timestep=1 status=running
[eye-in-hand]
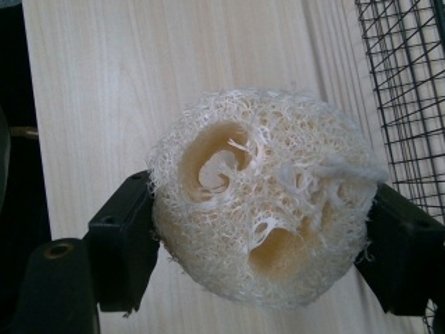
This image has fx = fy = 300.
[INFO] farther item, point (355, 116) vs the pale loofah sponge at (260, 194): Point (355, 116)
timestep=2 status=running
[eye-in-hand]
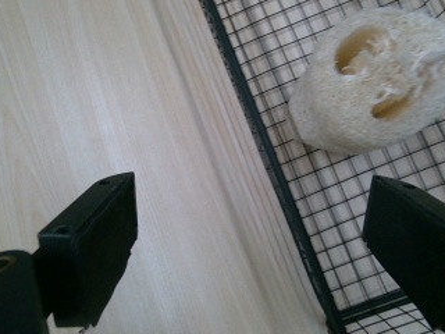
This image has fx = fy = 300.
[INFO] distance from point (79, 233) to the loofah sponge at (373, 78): 13.2 cm
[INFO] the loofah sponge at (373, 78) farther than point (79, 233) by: 7.1 cm
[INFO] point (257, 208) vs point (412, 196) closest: Point (412, 196)
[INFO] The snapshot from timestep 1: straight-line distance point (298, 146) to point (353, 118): 15.9 cm
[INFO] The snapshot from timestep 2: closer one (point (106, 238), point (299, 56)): Point (106, 238)
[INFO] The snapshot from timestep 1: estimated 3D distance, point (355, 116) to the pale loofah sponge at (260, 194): 16.7 cm
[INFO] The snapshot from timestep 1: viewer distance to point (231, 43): 22.2 cm
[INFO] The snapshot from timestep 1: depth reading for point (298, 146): 7.6 cm
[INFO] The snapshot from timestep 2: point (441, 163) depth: 20.3 cm
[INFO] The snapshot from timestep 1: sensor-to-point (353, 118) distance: 21.4 cm
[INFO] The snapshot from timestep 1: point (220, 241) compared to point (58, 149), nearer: Point (220, 241)
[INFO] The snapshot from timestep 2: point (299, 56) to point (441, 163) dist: 12.1 cm
